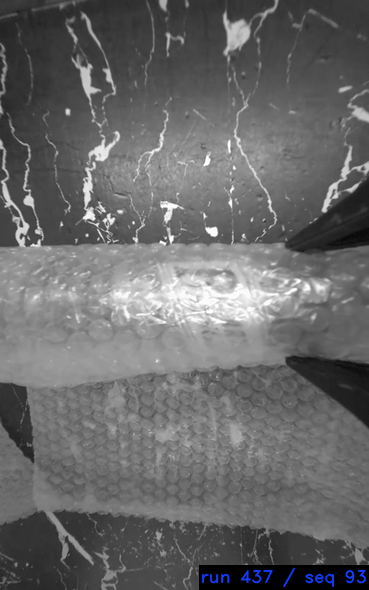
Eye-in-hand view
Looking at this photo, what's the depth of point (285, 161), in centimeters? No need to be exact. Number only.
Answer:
12
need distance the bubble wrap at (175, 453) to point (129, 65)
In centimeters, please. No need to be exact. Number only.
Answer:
27
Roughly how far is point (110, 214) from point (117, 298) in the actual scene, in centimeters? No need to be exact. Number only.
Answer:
8
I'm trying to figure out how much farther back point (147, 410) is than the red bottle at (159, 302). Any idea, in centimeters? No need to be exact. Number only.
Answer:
8
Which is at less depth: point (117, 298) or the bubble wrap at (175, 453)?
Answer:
point (117, 298)
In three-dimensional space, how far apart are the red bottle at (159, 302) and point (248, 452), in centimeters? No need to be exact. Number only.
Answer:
16
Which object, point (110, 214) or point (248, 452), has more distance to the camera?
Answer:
point (248, 452)
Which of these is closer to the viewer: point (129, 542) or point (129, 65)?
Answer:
point (129, 65)
